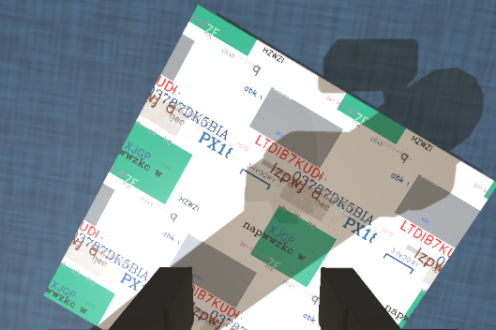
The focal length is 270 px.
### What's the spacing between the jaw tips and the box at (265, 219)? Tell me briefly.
Something like 7.4 centimeters.

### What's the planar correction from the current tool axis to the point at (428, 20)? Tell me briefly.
The offset is 11.4 centimeters right and 13.4 centimeters up.

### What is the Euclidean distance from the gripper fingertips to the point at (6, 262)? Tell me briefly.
The fingertips are 21.5 centimeters from the point at (6, 262).

